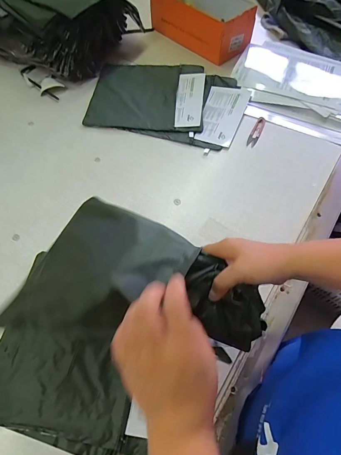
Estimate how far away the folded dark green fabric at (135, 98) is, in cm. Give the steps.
Endpoints: (82, 123), (203, 68)
Real size ~ 35.6 cm
Size in pixels = sqrt((203 - 82)**2 + (123 - 68)**2) = 133 px
Focal length ~ 290 px
Depth = focal length * real size / size in pixels = 290 * 35.6 / 133 = 77.6 cm
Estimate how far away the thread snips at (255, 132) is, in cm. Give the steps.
Endpoints: (262, 117), (247, 146)
Real size ~ 8.2 cm
Size in pixels = sqrt((262 - 247)**2 + (146 - 117)**2) = 33 px
Depth = focal length * real size / size in pixels = 290 * 8.2 / 33 = 72.1 cm
